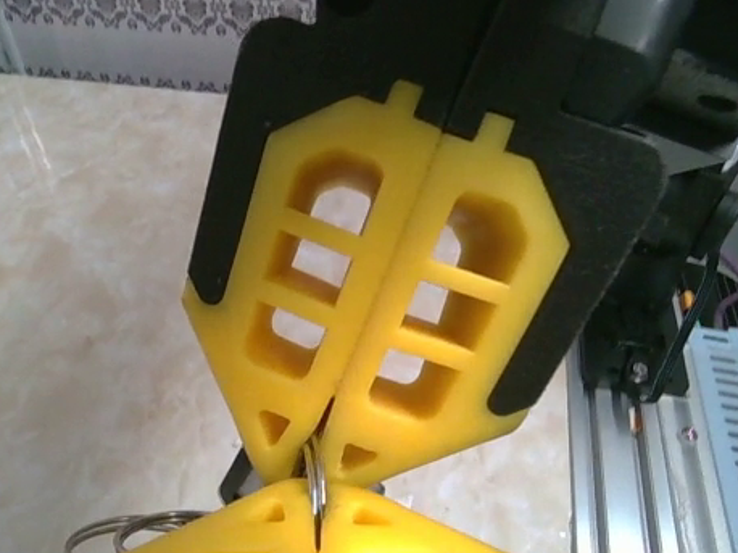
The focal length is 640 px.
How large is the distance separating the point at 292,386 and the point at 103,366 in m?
0.417

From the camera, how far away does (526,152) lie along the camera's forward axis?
77mm

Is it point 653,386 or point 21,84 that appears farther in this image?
point 21,84

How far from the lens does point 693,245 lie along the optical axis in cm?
43.1

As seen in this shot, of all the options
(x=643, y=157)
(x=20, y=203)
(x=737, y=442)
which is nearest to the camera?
(x=643, y=157)

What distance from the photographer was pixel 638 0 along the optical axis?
7.1cm

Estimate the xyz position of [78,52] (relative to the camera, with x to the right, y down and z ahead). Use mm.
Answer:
(-390, -301, 820)

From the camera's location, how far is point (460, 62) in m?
0.076

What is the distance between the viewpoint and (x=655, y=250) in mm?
453

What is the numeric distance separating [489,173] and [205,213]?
3.7 cm

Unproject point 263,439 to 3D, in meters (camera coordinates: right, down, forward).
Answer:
(-0.016, 0.025, 0.096)

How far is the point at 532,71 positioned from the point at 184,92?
0.739 metres

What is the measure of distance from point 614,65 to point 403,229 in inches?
1.19

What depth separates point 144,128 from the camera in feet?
2.270

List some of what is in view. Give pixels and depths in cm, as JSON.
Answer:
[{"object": "desk", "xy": [2, 313], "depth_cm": 49.4}]

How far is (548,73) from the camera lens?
73 mm

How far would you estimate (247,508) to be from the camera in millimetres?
80

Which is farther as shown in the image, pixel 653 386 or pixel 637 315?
pixel 637 315
